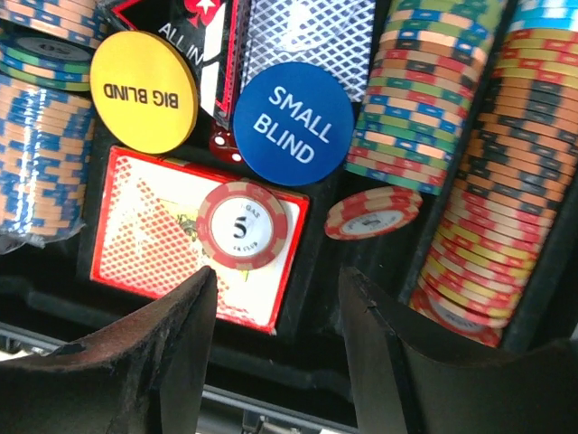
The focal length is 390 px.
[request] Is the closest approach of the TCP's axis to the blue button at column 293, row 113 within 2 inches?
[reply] yes
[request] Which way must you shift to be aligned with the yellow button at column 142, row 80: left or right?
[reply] left
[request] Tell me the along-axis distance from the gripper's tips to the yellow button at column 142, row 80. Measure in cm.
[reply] 6 centimetres
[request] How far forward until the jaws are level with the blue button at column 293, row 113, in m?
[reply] 0.05 metres
